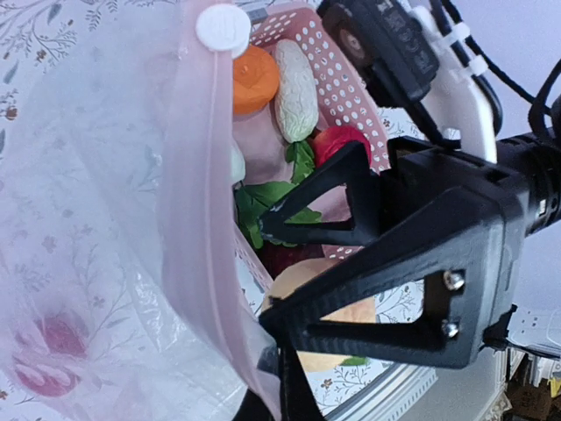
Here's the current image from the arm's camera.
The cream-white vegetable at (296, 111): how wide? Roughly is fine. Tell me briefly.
It's about 4 cm across.
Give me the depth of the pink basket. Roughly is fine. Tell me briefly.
Somewhere near 33 cm.
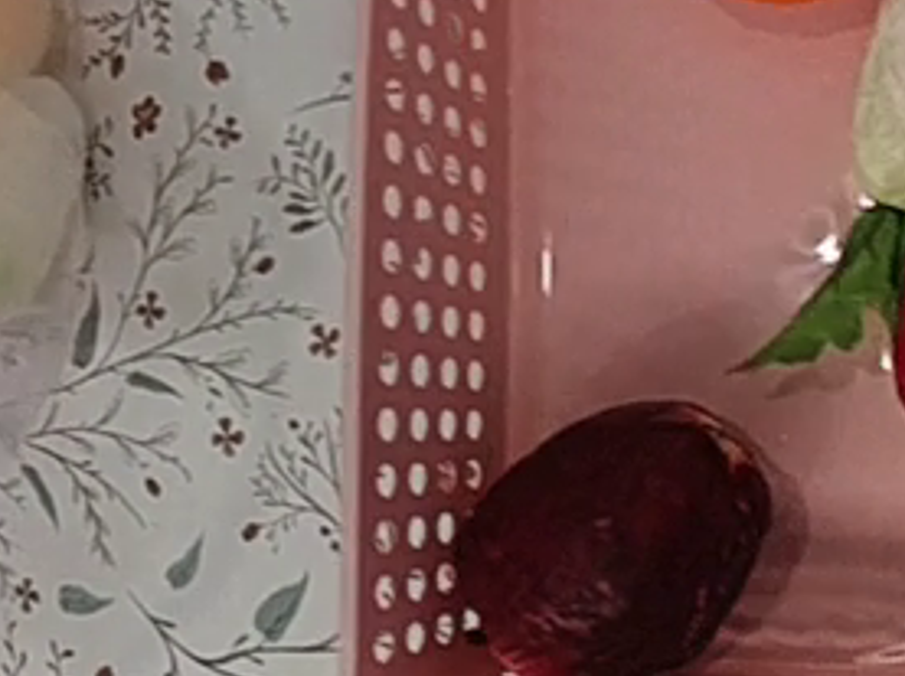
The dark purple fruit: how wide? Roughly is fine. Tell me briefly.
It's about 8 cm across.
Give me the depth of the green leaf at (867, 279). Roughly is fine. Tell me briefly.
Somewhere near 27 cm.
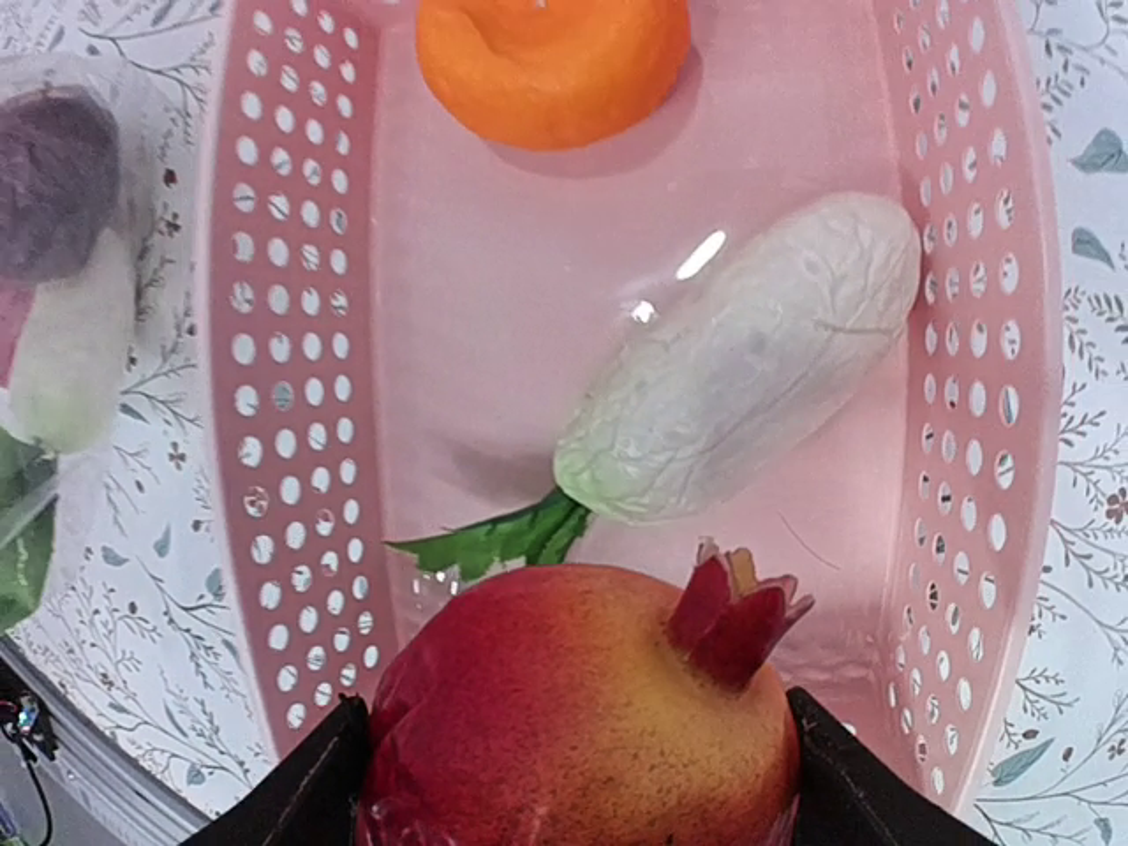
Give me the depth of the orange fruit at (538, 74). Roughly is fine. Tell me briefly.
Somewhere near 14 cm.
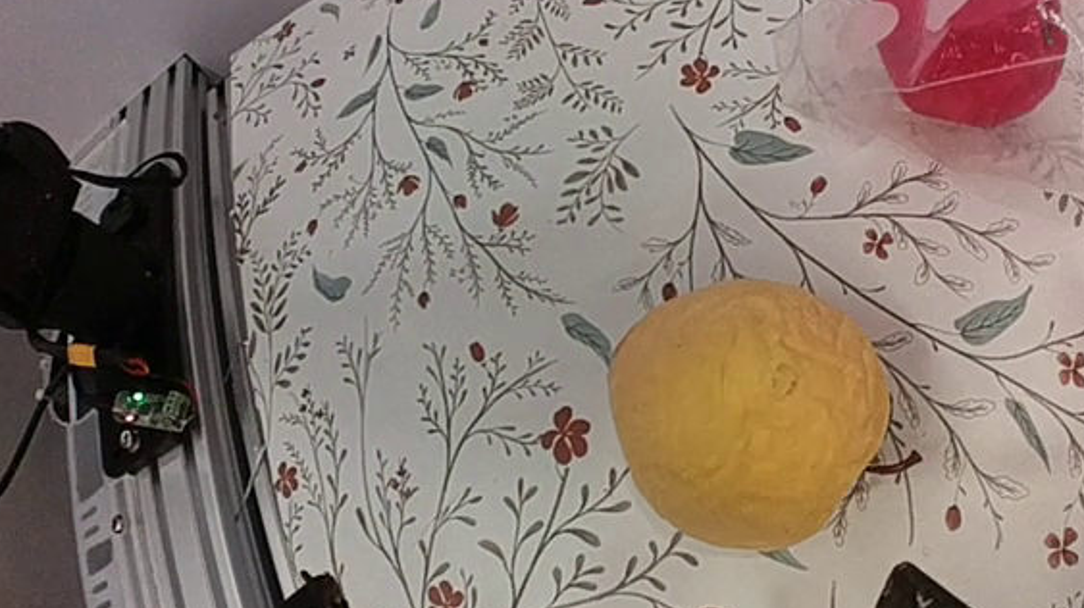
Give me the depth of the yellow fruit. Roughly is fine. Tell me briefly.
Somewhere near 15 cm.
